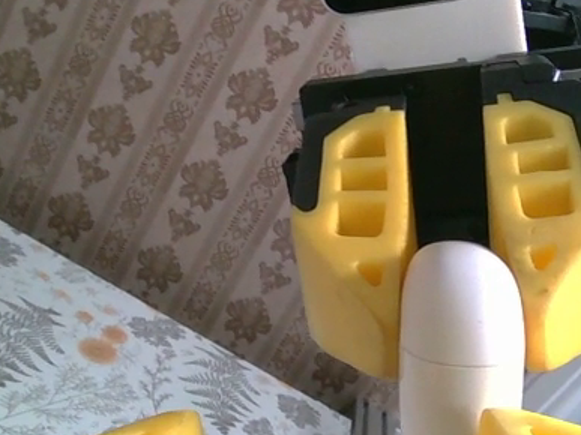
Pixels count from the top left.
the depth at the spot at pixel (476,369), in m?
approximately 0.091 m
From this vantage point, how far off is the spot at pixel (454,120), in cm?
approximately 16.1 cm
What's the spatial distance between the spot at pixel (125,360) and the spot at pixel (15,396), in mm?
approximately 134 mm
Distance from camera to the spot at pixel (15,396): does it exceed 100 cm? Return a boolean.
false
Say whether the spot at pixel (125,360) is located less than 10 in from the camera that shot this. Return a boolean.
false
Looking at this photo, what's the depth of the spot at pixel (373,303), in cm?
approximately 10.8 cm
